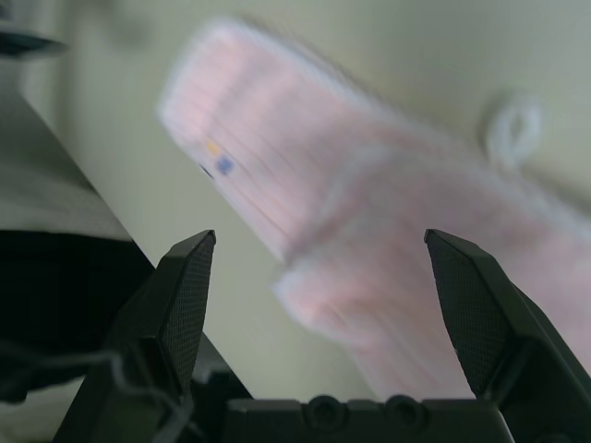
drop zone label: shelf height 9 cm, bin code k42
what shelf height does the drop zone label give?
the label gives a shelf height of 9 cm.
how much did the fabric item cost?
can't tell from the photo
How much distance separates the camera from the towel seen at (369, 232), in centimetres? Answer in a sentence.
Seen from the camera, the towel seen at (369, 232) lies at a depth of 21.9 cm.
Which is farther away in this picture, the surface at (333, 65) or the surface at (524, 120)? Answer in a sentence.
For the surface at (333, 65) versus the surface at (524, 120), the deeper object is the surface at (333, 65).
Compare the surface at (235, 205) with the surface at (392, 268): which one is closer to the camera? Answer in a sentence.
Of the surface at (235, 205) and the surface at (392, 268), the camera is closer to the surface at (392, 268).
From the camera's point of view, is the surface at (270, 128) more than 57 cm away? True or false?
False.
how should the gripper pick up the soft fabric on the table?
pinch a raised fold gently
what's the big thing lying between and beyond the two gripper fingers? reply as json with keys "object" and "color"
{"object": "cloth", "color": "pink"}
